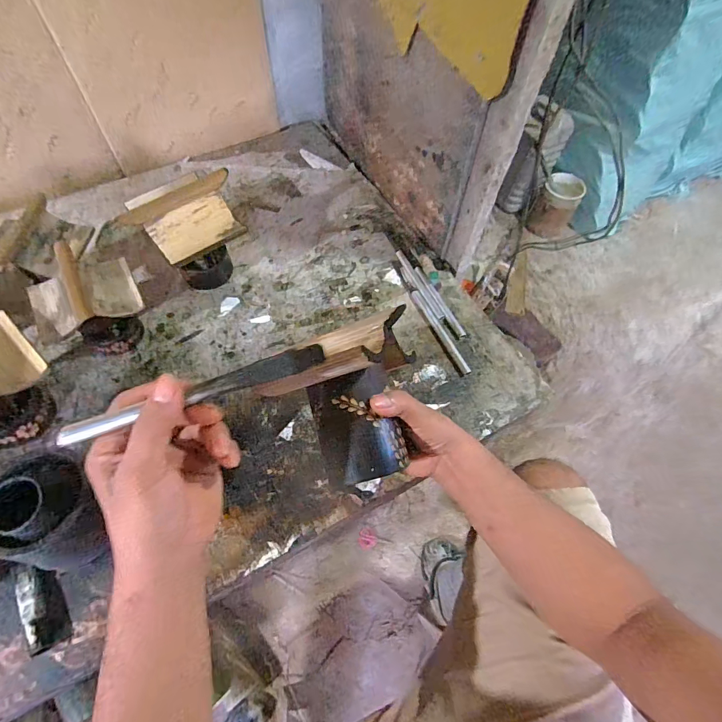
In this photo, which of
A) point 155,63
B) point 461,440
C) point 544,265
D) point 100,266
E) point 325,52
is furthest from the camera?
point 544,265

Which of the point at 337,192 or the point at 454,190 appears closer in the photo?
the point at 454,190

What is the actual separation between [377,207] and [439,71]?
24.6cm

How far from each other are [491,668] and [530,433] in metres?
0.640

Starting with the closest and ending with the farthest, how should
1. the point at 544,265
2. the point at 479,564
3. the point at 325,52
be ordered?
the point at 479,564 < the point at 325,52 < the point at 544,265

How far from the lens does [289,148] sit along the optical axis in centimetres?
79.7

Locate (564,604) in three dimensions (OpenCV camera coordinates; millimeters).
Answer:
(188, 225, 351)

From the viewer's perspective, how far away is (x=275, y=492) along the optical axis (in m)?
0.480

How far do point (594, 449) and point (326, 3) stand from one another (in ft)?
3.450

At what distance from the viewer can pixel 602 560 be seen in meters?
0.345

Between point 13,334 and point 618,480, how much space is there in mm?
1222

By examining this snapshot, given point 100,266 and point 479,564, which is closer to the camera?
point 479,564

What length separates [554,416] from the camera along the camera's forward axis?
0.940 metres

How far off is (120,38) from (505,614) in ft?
3.103

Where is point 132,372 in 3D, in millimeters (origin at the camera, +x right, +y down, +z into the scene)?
(-323, 17, 554)

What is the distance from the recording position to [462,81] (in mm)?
484

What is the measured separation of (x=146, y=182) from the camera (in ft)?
2.496

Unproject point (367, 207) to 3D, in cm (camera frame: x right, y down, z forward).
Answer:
(1.2, -27.6, 72.8)

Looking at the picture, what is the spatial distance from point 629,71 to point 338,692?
1.368m

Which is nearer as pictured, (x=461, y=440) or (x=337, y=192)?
(x=461, y=440)

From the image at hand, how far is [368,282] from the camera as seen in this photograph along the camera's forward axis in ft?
2.134

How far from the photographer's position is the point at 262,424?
52.3 centimetres

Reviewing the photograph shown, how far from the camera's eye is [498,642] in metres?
0.412
